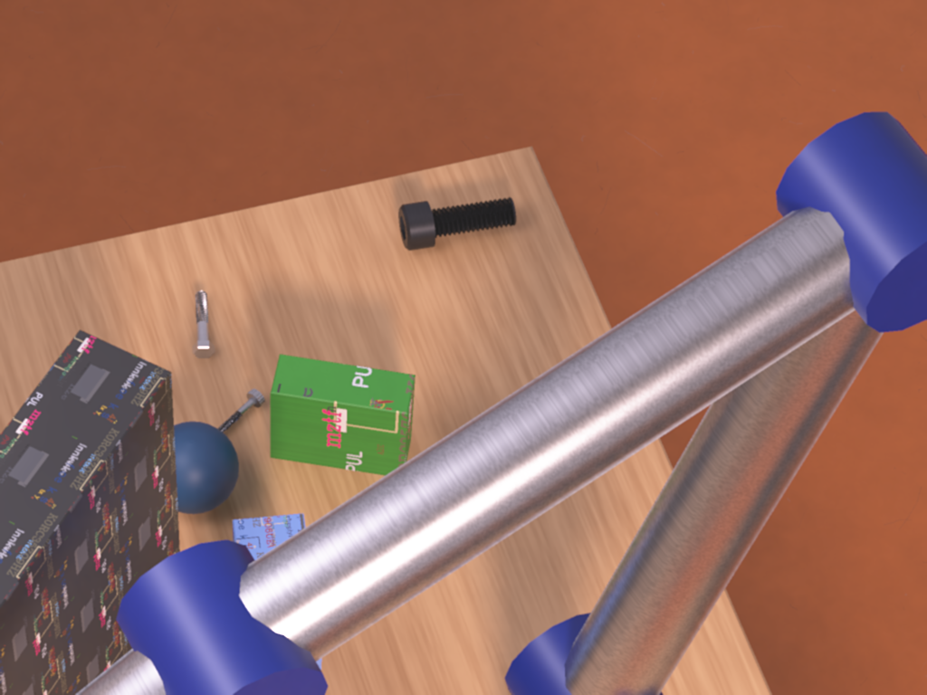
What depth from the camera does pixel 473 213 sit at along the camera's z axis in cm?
192.7

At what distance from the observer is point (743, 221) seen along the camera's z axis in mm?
3153

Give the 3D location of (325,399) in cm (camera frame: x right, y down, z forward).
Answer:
(-8.4, 3.2, 177.2)

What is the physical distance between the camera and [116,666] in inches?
49.59

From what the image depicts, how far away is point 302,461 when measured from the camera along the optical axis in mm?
1829

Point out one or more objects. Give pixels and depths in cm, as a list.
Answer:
- bolt (202, 328): 187.6 cm

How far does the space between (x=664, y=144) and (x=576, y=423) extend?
6.528ft

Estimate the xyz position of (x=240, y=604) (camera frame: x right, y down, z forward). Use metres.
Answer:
(-0.095, 0.109, 1.240)

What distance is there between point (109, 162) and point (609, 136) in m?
0.546

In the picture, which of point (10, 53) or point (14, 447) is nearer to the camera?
point (14, 447)

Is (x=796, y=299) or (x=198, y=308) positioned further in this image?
(x=198, y=308)

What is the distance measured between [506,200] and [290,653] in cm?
74.4

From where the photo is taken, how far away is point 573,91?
324.9cm

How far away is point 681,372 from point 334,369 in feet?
1.853

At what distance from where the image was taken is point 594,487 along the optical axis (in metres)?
1.831

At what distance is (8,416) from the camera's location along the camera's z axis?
183.9 centimetres

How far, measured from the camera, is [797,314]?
49.34 inches

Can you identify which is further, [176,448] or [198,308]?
[198,308]
